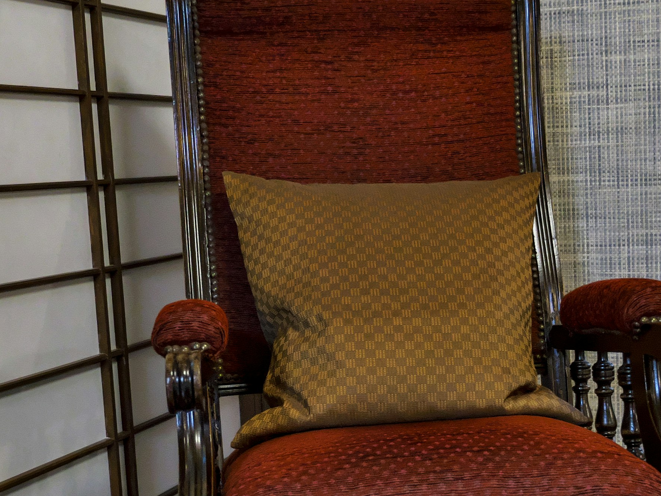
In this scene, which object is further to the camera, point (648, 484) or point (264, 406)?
point (264, 406)

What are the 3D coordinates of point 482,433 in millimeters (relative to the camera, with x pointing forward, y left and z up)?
(1214, -169, -206)

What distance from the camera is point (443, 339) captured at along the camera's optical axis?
4.38ft

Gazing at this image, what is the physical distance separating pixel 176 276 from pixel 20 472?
1.74ft

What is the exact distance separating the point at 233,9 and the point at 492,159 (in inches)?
16.9

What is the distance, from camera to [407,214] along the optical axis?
56.2 inches

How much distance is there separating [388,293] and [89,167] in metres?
0.61

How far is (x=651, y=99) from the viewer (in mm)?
1960

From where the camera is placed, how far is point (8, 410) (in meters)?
1.55

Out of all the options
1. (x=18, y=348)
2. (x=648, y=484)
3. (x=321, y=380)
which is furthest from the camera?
(x=18, y=348)

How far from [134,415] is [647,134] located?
101 cm

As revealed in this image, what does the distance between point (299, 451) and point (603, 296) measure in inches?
17.3

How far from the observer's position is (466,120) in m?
1.67

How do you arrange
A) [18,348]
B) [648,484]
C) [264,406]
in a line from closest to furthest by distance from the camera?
1. [648,484]
2. [18,348]
3. [264,406]

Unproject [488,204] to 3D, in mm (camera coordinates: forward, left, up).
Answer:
(1466, -208, 57)

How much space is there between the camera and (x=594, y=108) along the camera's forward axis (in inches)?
78.9

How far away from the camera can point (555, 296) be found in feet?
5.21

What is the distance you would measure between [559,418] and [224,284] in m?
0.51

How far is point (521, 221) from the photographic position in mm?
1480

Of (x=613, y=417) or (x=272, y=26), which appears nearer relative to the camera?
(x=613, y=417)

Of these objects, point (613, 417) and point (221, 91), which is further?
point (221, 91)

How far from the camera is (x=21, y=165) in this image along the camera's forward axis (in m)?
1.60

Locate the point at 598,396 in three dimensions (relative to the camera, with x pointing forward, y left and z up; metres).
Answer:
(1.40, -0.34, -0.19)
